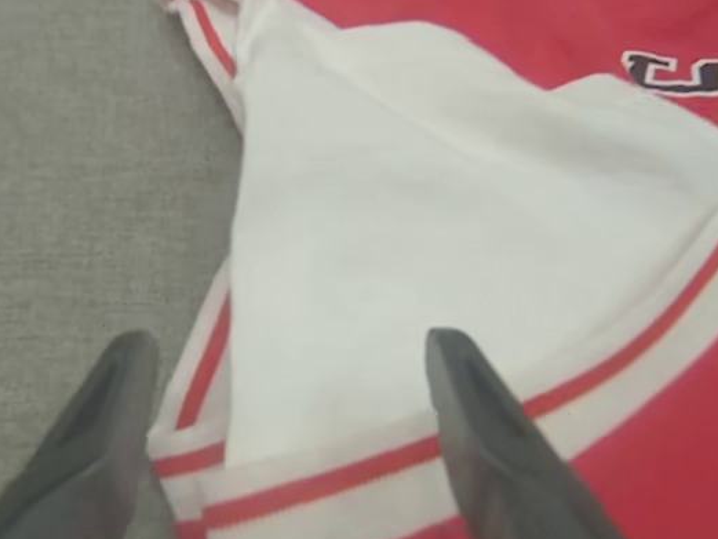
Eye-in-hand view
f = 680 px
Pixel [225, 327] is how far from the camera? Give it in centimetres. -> 13.6
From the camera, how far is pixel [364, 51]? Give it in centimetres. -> 17.0
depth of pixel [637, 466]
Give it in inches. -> 4.9
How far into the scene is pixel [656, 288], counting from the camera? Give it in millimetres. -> 145
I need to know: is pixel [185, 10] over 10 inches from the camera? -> nope
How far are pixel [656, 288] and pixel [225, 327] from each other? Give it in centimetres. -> 9.0
